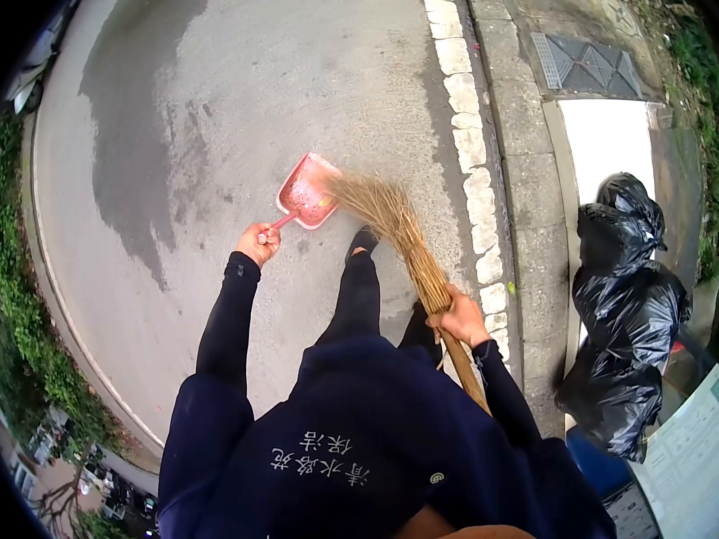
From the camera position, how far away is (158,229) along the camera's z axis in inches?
51.48

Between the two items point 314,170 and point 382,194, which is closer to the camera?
point 382,194

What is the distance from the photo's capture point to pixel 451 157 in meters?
1.10

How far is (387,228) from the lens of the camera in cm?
79.9

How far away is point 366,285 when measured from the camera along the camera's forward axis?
34.20 inches

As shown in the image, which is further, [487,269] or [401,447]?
[487,269]

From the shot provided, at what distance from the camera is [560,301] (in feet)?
4.16

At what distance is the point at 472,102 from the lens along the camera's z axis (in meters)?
0.99

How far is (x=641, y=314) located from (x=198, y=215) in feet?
7.46

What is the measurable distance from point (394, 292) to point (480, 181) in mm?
666

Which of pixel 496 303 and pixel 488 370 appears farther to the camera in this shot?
pixel 496 303

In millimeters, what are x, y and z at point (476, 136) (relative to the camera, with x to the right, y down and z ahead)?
(504, -603, 1044)

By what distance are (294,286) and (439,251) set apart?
2.377ft

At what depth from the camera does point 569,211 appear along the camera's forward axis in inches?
39.83

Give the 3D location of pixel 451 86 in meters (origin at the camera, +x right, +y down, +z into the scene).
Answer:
(0.389, -0.834, 0.992)

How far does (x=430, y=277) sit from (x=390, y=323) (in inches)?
33.54

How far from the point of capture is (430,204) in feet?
3.87

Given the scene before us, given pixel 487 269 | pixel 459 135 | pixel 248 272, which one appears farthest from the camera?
pixel 487 269

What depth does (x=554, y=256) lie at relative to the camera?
1.15 meters

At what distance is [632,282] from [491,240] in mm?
810

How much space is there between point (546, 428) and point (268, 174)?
3.25 m

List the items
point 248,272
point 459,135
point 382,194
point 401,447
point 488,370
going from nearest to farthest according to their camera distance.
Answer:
point 401,447, point 488,370, point 248,272, point 382,194, point 459,135

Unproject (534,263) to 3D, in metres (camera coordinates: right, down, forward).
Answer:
(0.872, -0.039, 1.183)
